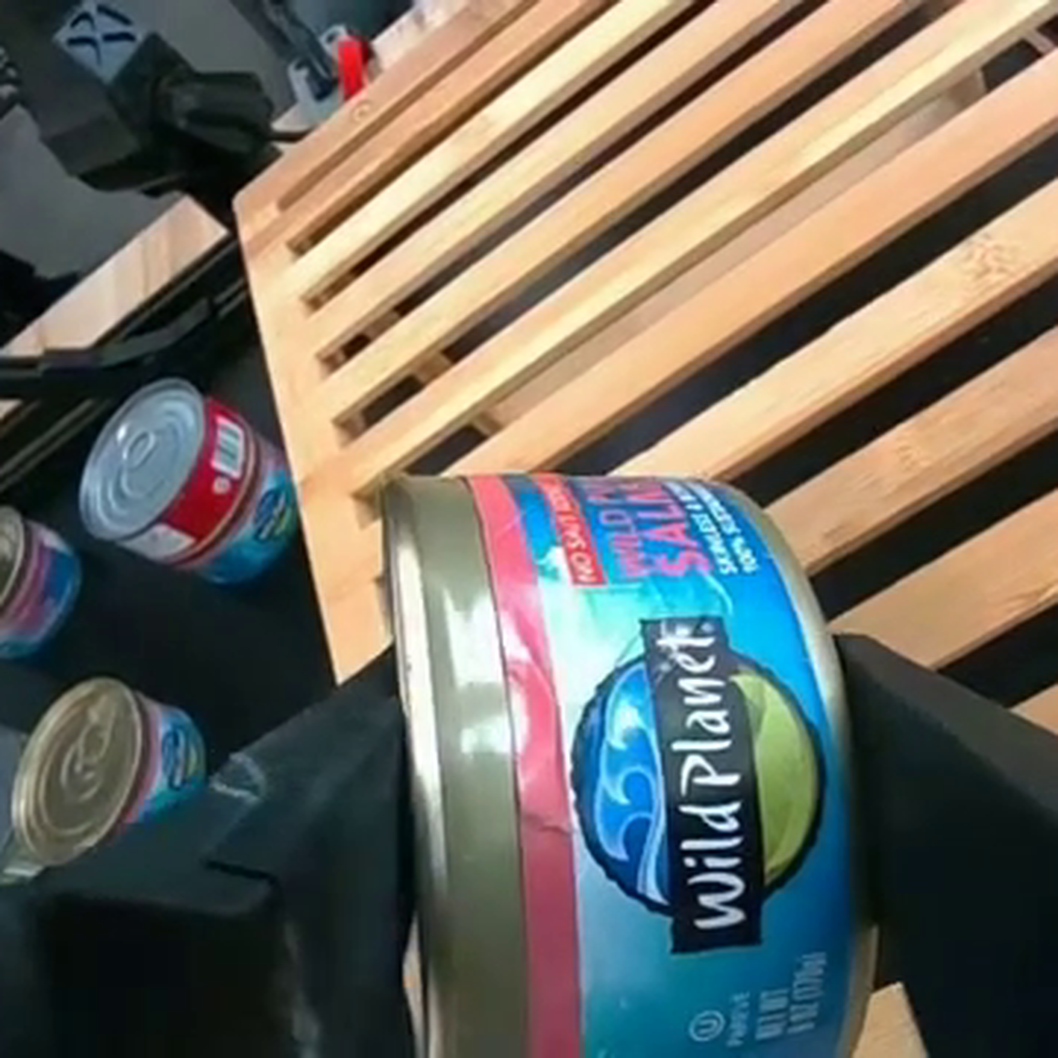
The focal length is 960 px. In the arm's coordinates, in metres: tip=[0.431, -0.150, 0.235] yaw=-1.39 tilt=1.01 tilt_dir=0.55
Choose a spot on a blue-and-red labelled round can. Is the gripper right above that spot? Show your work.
Blue-and-red labelled round can: at (624, 768)
Spot straight below the gripper: (652, 685)
Offset right in the picture ≈ 0.004 m
Offset up in the picture ≈ -0.015 m
Picture right, in the arm's axes = (cos(yaw), sin(yaw)) = (cos(-1.39), sin(-1.39)) = (0.180, -0.984)
Picture up, in the arm's axes = (-sin(yaw), cos(yaw)) = (0.984, 0.180)
Move = offset right × picture right + offset up × picture up = 0.004 × (0.180, -0.984) + (-0.015) × (0.984, 0.180) = (-0.014, -0.007) m
New position = tip + move = (0.431, -0.150) + (-0.014, -0.007) = (0.417, -0.157) m
Distance to move = √((-0.014)² + (-0.007)²) = 0.016 m
Lined up (within 0.02 m)? 0.016 < 0.02, so yes
